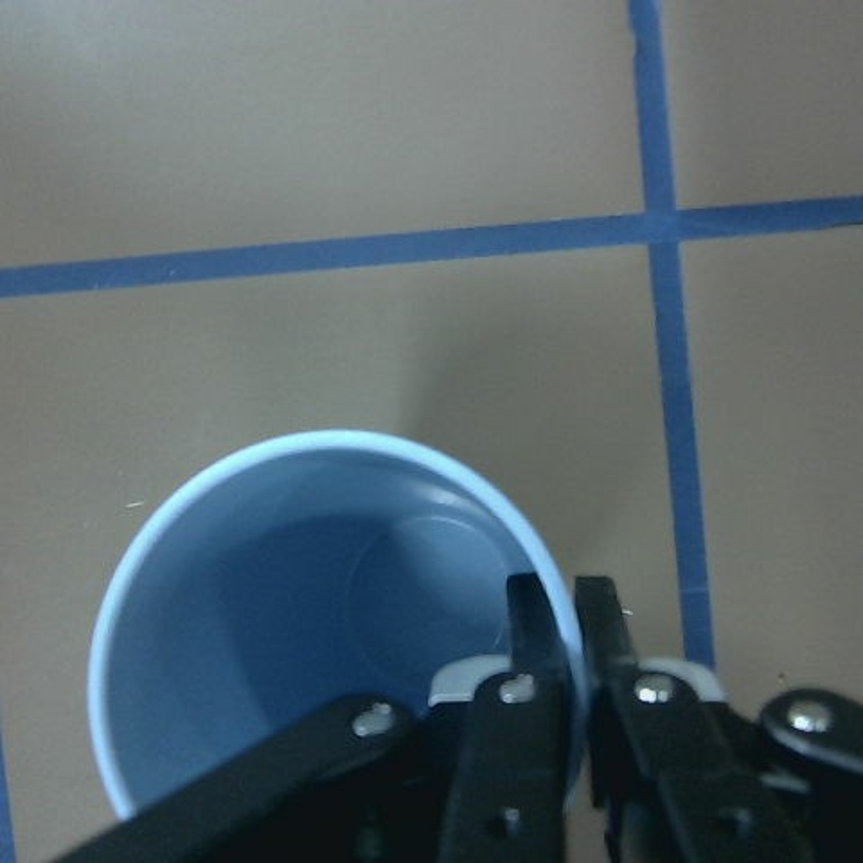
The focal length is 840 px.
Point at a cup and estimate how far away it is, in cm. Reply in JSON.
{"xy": [302, 610], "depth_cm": 20.9}
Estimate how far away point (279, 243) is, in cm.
25.6
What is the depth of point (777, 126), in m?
0.249
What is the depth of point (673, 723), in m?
0.107
